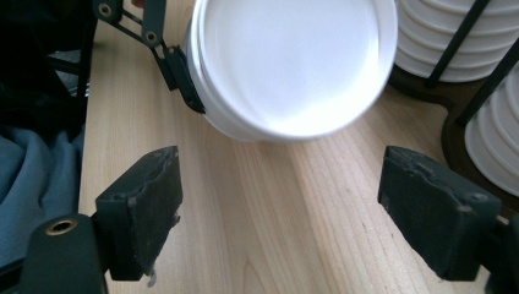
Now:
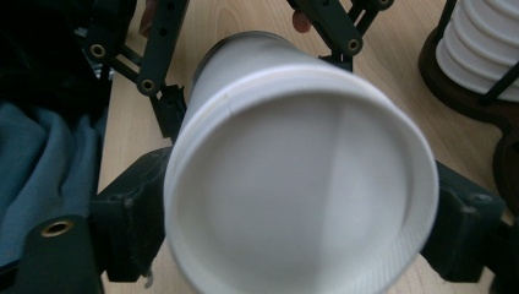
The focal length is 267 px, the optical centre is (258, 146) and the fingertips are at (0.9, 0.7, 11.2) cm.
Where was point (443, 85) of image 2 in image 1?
[398, 75]
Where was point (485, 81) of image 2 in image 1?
[427, 66]
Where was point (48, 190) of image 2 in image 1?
[28, 202]
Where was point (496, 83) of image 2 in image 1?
[435, 67]
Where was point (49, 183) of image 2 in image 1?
[29, 195]
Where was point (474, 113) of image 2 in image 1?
[422, 95]
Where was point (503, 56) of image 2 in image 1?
[437, 43]
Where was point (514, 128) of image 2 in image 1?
[456, 105]
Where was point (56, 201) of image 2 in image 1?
[38, 212]
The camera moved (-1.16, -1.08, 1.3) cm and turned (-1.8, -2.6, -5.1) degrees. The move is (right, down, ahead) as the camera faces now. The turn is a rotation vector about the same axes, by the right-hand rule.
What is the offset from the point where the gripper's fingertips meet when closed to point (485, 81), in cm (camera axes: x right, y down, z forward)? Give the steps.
In image 1: (427, 66)
Lens distortion: small
With the camera's turn undone = (427, 66) rotated by (1.8, 2.6, 5.1) degrees = (453, 71)
Parallax in x = 453 − 485 = -32 px
Pixels from centre = 453 − 258 = 195 px
Depth = (focal length × move right − pixels from centre × move ahead) ÷ parallax = (267 × (-1.16) − 195 × 1.3) ÷ (-32) = (-309.72 − 253.5) ÷ (-32) = -563.22 ÷ (-32) = 17.6 cm
Right of the camera ≈ 15.1 cm
Down from the camera ≈ -4.4 cm
Offset = (right, down, depth) − fingertips = (15.1, -4.4, 17.6) − (0.9, 0.7, 11.2) = (14.2, -5.1, 6.4) cm
If I closed now, would that point be between the fingertips? no
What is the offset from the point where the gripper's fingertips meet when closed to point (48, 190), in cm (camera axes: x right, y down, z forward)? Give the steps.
In image 1: (28, 202)
Lens distortion: small
With the camera's turn undone = (28, 202) rotated by (1.8, 2.6, 5.1) degrees = (46, 172)
Parallax in y = 172 − 190 = -18 px
Pixels from centre = 172 − 146 = 26 px
Depth = (focal length × move down − pixels from centre × move ahead) ÷ parallax = (267 × (-1.08) − 26 × 1.3) ÷ (-18) = (-288.36 − 33.8) ÷ (-18) = -322.16 ÷ (-18) = 17.9 cm
Right of the camera ≈ -14.3 cm
Down from the camera ≈ 3.0 cm
Offset = (right, down, depth) − fingertips = (-14.3, 3.0, 17.9) − (0.9, 0.7, 11.2) = (-15.2, 2.3, 6.7) cm
If I closed now, would that point be between the fingertips? no
